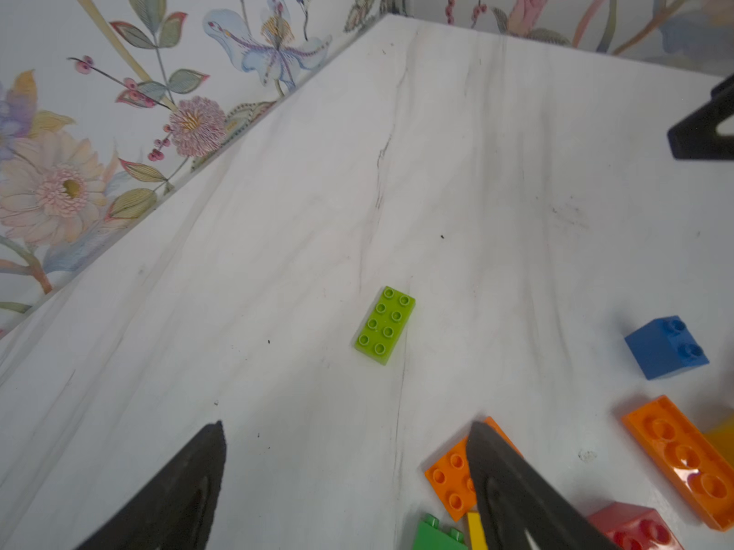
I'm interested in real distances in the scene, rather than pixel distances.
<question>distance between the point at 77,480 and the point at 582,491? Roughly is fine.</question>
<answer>roughly 407 mm</answer>
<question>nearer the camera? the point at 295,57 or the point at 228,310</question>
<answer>the point at 228,310</answer>
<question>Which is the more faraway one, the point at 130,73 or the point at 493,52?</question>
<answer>the point at 493,52</answer>
